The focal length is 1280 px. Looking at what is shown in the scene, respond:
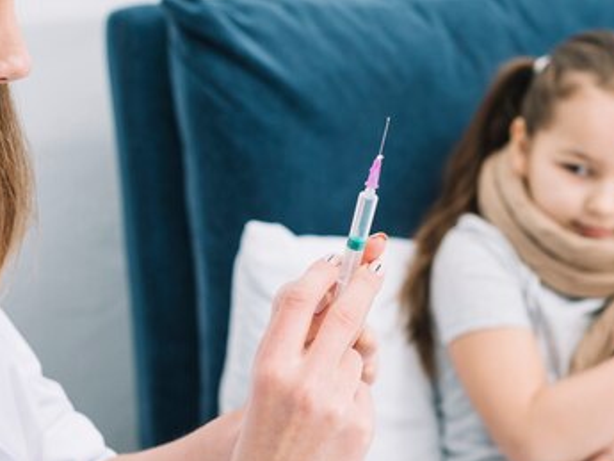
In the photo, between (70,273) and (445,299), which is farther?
(70,273)

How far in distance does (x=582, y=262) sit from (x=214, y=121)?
45 centimetres

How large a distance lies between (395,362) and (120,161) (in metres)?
0.42

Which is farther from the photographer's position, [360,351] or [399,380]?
[399,380]

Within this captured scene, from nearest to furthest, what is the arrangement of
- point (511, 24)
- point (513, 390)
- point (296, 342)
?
point (296, 342), point (513, 390), point (511, 24)

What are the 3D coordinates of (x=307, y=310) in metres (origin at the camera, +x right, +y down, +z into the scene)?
(0.00, 0.05, 0.83)

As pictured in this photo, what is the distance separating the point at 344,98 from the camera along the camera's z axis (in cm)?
153

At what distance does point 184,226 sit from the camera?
1.58m

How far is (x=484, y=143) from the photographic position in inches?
61.6

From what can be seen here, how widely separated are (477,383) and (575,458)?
0.13 meters

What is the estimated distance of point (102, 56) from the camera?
170 centimetres

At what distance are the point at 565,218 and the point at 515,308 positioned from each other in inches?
5.2

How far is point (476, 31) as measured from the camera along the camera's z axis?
163 cm

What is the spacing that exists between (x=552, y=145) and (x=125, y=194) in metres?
0.52

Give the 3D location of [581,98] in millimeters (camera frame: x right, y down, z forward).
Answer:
(315, -152, 1459)

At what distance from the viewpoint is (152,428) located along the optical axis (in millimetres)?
1604

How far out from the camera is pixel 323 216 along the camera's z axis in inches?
60.4

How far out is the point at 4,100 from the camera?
107 cm

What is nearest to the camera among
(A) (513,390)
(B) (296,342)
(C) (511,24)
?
(B) (296,342)

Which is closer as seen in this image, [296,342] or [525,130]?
[296,342]

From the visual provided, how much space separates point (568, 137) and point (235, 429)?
597mm

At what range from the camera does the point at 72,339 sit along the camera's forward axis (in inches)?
69.7

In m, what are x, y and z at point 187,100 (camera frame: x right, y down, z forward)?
(-0.14, -0.15, 1.51)
